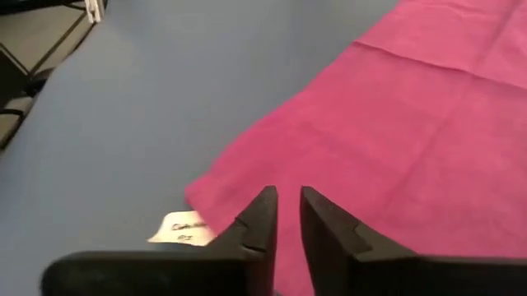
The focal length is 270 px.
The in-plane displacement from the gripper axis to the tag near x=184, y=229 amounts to 2.5 inches to the left and 2.2 inches down.
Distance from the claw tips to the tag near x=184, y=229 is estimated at 3.9 inches.
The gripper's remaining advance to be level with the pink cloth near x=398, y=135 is 3.8 inches.
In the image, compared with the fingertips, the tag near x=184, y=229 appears lower.
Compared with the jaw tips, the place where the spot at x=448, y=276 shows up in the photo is lower.
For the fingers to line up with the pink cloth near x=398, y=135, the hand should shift 3.5 inches to the right.
